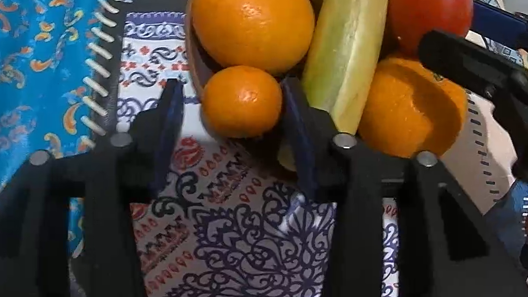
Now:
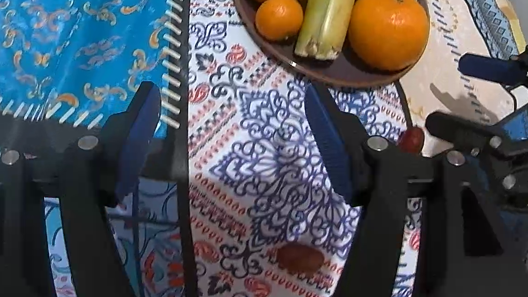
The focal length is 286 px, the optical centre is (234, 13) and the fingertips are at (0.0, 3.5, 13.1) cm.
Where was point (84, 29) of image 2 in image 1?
out of view
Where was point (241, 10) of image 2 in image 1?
[196, 78]
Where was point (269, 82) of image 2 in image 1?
[237, 195]
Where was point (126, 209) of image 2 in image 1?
out of view
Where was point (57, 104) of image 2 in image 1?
out of view
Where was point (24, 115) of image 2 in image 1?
out of view
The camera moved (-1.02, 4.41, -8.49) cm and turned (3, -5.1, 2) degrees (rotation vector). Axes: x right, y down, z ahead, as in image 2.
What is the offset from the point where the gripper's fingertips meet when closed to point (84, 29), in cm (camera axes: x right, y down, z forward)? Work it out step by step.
Same point in image 1: out of view, so can't triangulate
Estimated depth ≈ 19.5 cm
Right of the camera ≈ -11.4 cm
Down from the camera ≈ 1.2 cm
Offset = (right, down, depth) − fingertips = (-11.4, 1.2, 19.5) − (0.0, 3.5, 13.1) = (-11.4, -2.3, 6.4) cm
Is that point where the fingertips would close? no
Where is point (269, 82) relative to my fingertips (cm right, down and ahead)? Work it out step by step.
Same point in image 1: (237, 195)
Lens distortion: too large to triangulate
Estimated depth ≈ 19.7 cm
Right of the camera ≈ 2.5 cm
Down from the camera ≈ 4.9 cm
Offset = (right, down, depth) − fingertips = (2.5, 4.9, 19.7) − (0.0, 3.5, 13.1) = (2.5, 1.4, 6.6) cm
Is that point where the fingertips would close? no
